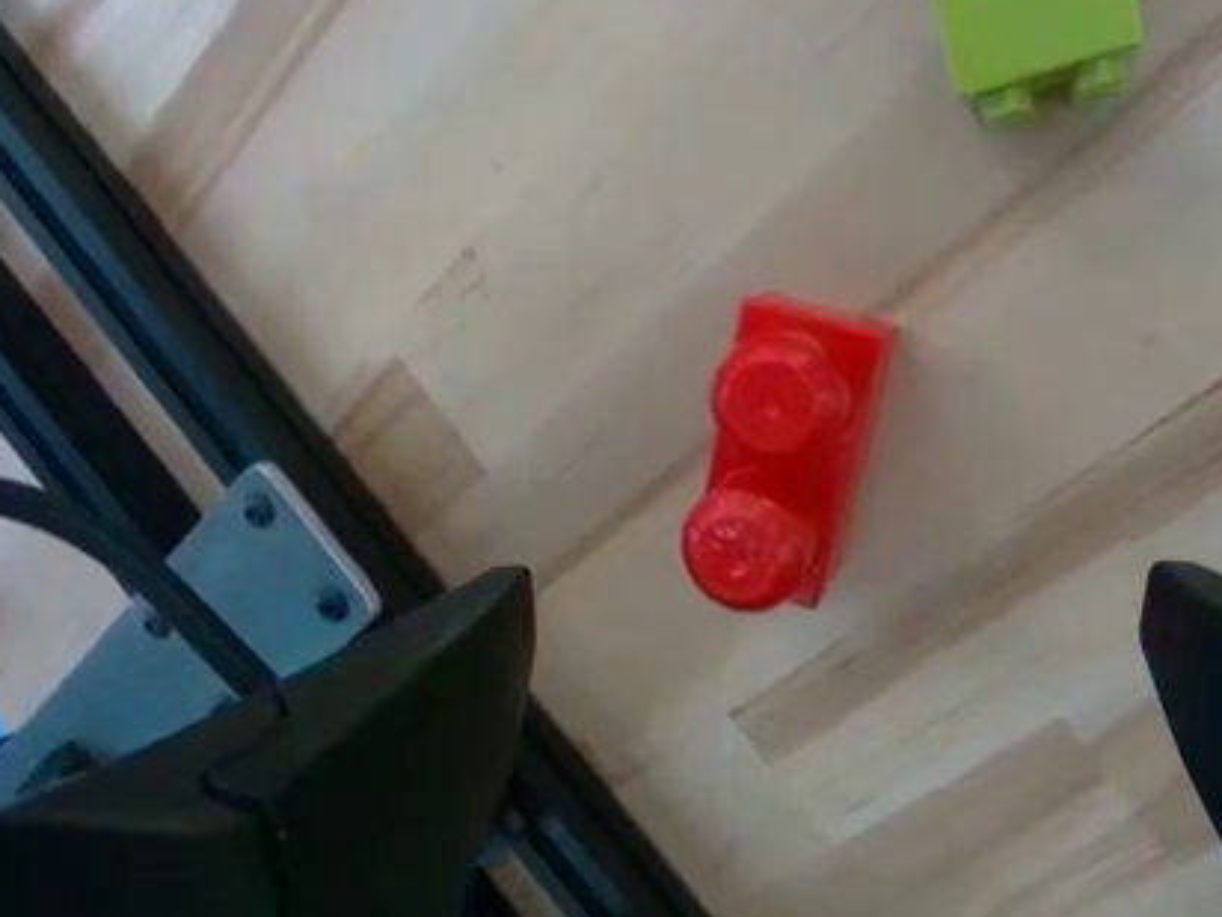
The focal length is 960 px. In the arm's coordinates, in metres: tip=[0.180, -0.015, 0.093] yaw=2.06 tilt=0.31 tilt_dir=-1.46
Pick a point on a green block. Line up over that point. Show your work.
Green block: pixel (1042, 34)
Where the gripper would land: (948, 407)
Offset right in the image ~ 0.016 m
Offset up in the image ~ 0.072 m
Image right, in the arm's axes = (cos(yaw), sin(yaw)) = (cos(2.06), sin(2.06)) = (-0.470, 0.883)
Image up, in the arm's axes = (-sin(yaw), cos(yaw)) = (-0.883, -0.470)
Move = offset right * image right + offset up * image up = 0.016 * (-0.470, 0.883) + 0.072 * (-0.883, -0.470) = (-0.071, -0.020) m
Goal = tip + move = (0.180, -0.015) + (-0.071, -0.020) = (0.109, -0.035) m
Distance to move = sqrt((-0.071)**2 + (-0.020)**2) = 0.074 m
Lined up already (within 0.02 m)? 0.074 >= 0.02, so no
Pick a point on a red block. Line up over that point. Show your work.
Red block: pixel (805, 363)
Where the gripper would land: (948, 407)
Offset right in the image ~ -0.024 m
Offset up in the image ~ 0.015 m
Image right, in the arm's axes = (cos(yaw), sin(yaw)) = (cos(2.06), sin(2.06)) = (-0.470, 0.883)
Image up, in the arm's axes = (-sin(yaw), cos(yaw)) = (-0.883, -0.470)
Move = offset right * image right + offset up * image up = -0.024 * (-0.470, 0.883) + 0.015 * (-0.883, -0.470) = (-0.002, -0.028) m
Goal = tip + move = (0.180, -0.015) + (-0.002, -0.028) = (0.178, -0.043) m
Distance to move = sqrt((-0.002)**2 + (-0.028)**2) = 0.028 m
Lined up already (within 0.02 m)? 0.028 >= 0.02, so no
